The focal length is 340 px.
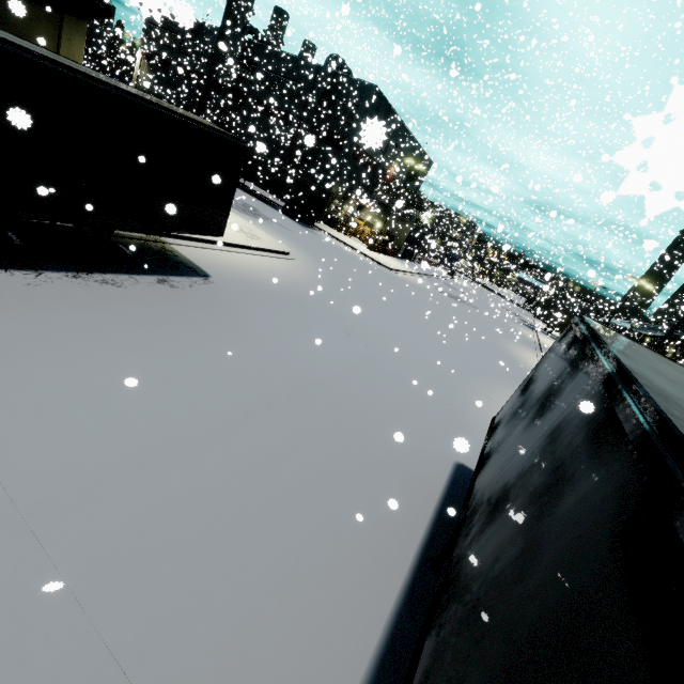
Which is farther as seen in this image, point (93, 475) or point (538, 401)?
point (538, 401)

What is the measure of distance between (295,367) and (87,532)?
550 cm

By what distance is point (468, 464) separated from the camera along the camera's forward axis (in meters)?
8.43

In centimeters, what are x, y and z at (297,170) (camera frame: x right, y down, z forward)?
(-533, -2061, 4109)

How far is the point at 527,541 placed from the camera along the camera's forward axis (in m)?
2.49

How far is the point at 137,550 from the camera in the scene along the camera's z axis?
146 inches

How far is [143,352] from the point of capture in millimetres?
6602

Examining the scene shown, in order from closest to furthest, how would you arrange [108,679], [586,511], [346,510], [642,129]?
[642,129] < [586,511] < [108,679] < [346,510]

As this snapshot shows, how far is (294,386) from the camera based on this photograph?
7957 mm

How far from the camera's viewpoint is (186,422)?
18.3ft

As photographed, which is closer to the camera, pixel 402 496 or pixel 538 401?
pixel 538 401

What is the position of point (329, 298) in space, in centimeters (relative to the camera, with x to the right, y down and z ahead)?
(-56, -197, 1559)

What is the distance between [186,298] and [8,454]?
5918 millimetres

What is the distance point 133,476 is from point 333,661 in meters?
3.19

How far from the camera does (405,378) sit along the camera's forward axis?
11.4 meters

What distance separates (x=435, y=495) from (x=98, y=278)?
9.06 meters

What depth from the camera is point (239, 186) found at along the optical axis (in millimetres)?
38250

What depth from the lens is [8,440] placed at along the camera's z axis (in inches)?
161

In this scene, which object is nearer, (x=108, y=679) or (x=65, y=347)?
(x=108, y=679)

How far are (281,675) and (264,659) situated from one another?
0.22 m

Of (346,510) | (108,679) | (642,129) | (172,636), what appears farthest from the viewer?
(346,510)

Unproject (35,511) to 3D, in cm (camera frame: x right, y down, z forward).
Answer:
(-324, 179, 361)

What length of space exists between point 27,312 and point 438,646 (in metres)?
7.82
